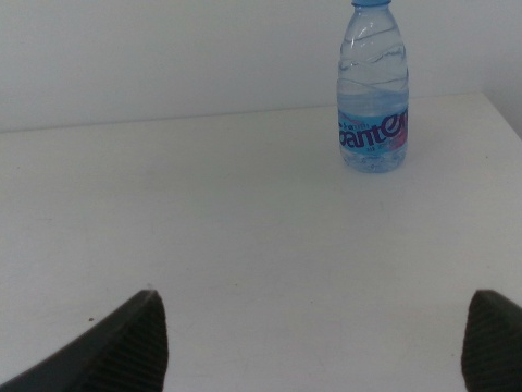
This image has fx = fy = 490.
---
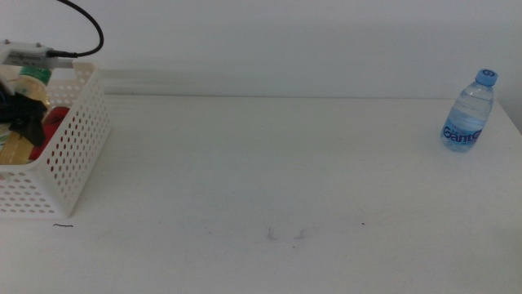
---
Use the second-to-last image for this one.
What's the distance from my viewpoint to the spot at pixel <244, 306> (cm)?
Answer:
33.6
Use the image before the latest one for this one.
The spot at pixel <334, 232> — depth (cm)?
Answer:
39.5
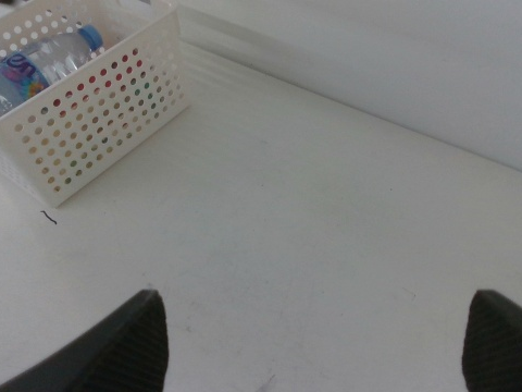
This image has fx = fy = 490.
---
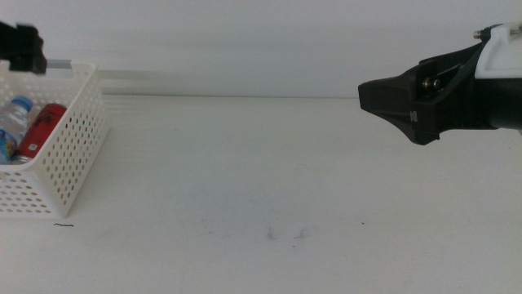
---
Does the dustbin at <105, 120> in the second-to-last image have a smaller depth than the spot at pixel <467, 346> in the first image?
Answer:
no
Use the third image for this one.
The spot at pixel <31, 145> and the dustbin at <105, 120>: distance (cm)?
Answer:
9.0
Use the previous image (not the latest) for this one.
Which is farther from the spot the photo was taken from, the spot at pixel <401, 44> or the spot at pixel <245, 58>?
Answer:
spot at pixel <245, 58>
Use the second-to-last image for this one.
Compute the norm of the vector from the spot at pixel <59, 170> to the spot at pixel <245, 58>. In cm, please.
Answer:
32.3
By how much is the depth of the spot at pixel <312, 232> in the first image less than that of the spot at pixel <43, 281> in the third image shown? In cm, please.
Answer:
11.8
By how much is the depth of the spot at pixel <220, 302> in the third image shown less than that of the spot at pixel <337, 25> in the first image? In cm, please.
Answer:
8.5
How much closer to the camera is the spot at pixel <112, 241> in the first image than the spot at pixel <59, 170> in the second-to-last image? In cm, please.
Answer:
13.1
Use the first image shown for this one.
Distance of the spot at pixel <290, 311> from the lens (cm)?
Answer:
32.7
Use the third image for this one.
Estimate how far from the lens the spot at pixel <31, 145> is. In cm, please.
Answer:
50.6
